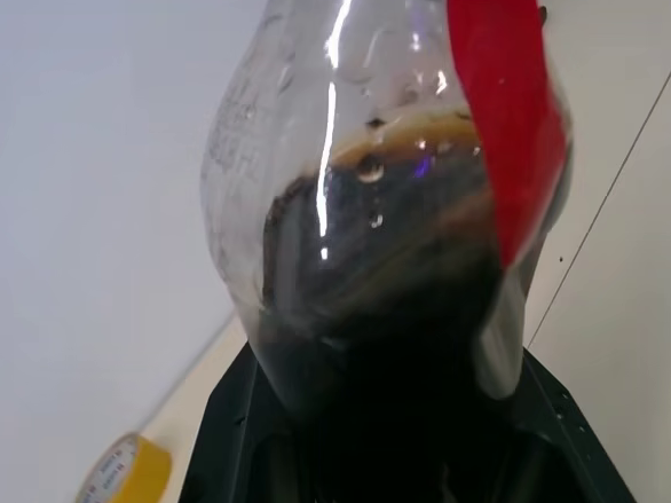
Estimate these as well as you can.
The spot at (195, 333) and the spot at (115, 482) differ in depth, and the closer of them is the spot at (115, 482).
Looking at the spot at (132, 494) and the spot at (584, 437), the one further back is the spot at (132, 494).
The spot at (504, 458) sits 6.4 cm from the camera.
